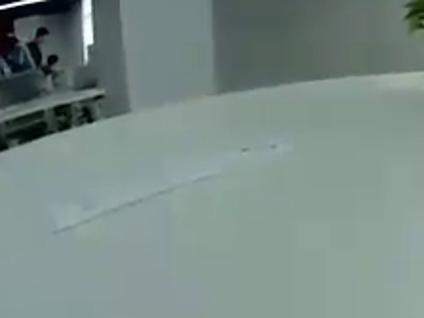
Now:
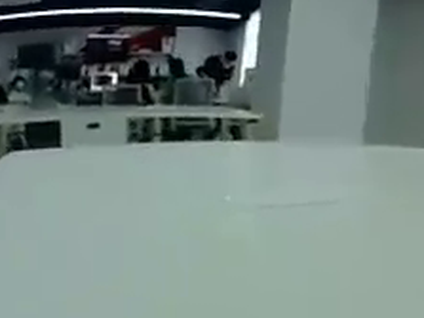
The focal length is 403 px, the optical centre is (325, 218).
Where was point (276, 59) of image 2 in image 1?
[115, 30]
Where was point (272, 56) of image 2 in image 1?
[111, 26]
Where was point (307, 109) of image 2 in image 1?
[153, 73]
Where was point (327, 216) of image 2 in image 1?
[174, 207]
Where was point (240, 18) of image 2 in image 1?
out of view
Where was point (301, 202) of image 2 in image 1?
[140, 196]
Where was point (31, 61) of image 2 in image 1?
out of view
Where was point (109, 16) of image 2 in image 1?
out of view
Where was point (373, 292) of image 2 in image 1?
out of view
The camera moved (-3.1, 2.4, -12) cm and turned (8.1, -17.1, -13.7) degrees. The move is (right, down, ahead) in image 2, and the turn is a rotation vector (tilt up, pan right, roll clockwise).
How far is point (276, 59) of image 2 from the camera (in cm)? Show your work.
In image 1: (115, 30)
Lens distortion: too large to triangulate
Estimated depth ~ 295.7 cm
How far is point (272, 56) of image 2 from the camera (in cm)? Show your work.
In image 1: (111, 26)
Lens distortion: too large to triangulate
Estimated depth ~ 300.3 cm
